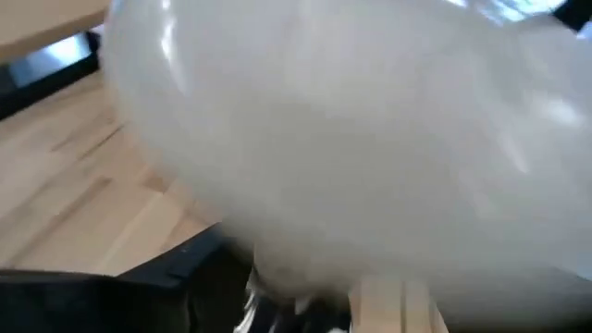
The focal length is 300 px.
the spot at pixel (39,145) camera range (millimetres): 412
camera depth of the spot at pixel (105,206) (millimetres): 360
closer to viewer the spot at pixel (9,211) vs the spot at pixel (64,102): spot at pixel (9,211)
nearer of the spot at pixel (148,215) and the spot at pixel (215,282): spot at pixel (215,282)
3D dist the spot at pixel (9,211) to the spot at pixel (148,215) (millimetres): 145
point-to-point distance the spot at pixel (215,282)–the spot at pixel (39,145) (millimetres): 486
